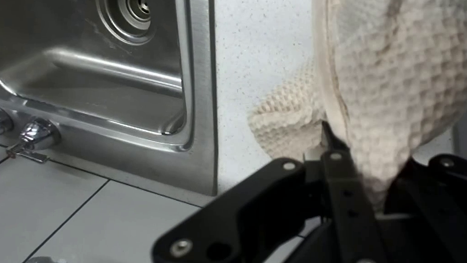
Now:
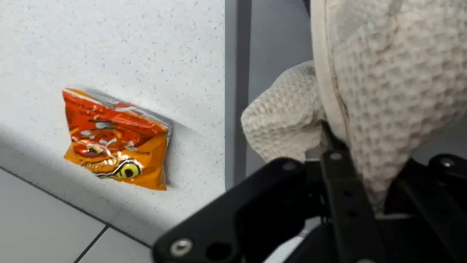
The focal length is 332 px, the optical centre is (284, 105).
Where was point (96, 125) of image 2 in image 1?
hidden
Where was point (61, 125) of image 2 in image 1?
hidden
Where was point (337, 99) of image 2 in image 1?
moved
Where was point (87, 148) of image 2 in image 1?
hidden
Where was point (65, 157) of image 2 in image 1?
hidden
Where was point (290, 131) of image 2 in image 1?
moved
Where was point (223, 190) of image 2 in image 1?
hidden
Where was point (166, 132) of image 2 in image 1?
hidden
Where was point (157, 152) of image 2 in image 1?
hidden
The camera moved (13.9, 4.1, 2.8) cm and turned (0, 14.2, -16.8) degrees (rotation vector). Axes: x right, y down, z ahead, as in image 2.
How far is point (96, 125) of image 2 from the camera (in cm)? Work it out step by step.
Same point in image 1: hidden, so can't triangulate
Depth by eye ~ 34.3 cm
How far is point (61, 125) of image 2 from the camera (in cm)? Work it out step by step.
Same point in image 1: hidden, so can't triangulate
Depth by eye ~ 41.8 cm
